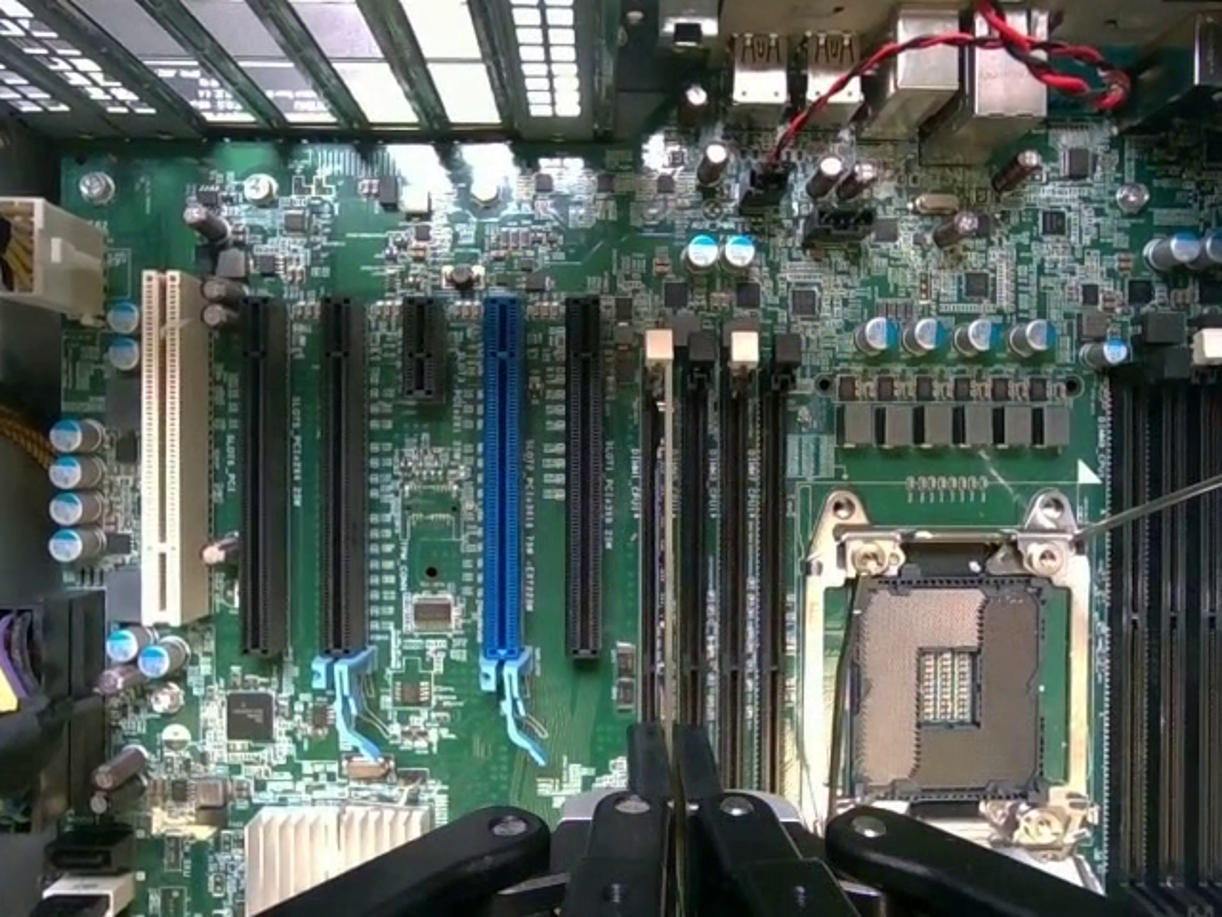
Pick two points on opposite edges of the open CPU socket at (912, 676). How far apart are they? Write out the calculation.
Physical span ~ 7.8 cm
Endpoints: (800, 676), (1089, 676)
Span in pixels = 1089 - 800 = 289 px
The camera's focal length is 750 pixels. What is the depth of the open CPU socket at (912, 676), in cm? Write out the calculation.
Depth = focal length * physical span / span in pixels = 750 * 7.8 / 289 = 20.2 cm
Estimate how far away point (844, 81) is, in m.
0.155
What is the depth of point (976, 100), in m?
0.168
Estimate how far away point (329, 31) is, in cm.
14.9
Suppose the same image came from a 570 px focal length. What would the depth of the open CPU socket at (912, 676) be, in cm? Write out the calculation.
Depth = focal length * physical span / span in pixels = 570 * 7.8 / 289 = 15.4 cm
